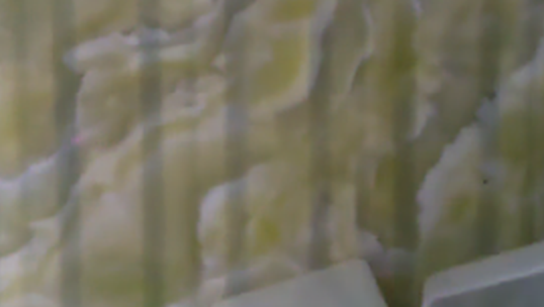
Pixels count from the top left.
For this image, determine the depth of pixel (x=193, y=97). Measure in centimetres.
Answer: Somewhere near 43.0 centimetres.
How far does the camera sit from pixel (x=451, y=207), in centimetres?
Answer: Roughly 42.8 centimetres from the viewpoint.
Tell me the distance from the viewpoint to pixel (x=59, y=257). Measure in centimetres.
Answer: 44.1 centimetres, roughly.
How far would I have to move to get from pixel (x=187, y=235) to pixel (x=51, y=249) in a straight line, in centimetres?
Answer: The distance is about 6.5 centimetres.
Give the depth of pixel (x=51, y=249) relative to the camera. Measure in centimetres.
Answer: Maybe 44.1 centimetres.
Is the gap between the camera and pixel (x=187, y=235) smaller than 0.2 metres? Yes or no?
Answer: No
